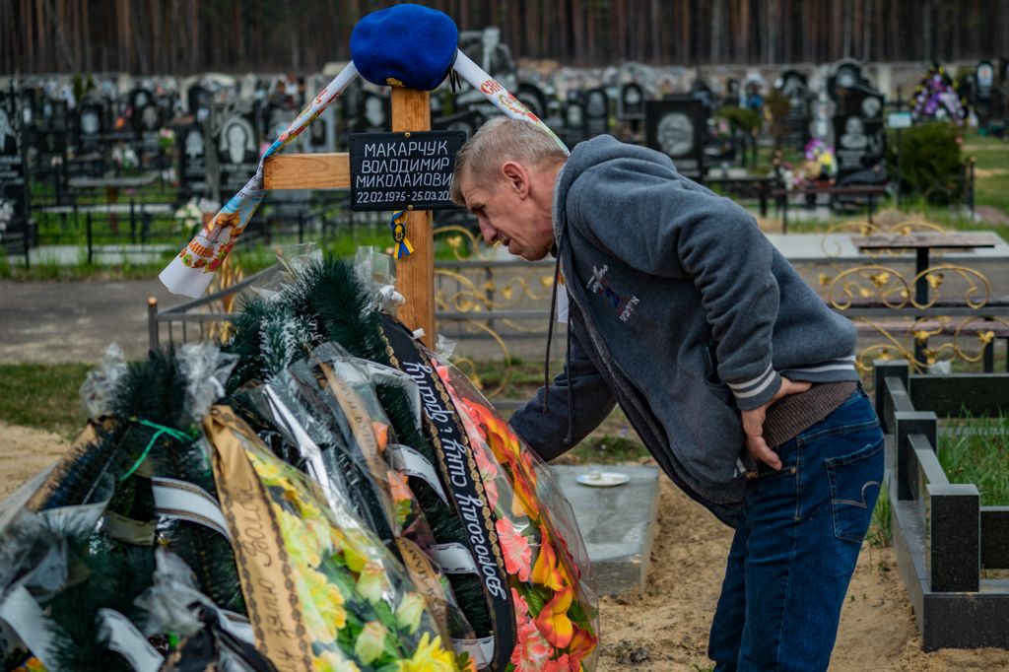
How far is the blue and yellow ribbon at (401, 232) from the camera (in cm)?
354.1
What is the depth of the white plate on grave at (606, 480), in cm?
516.4
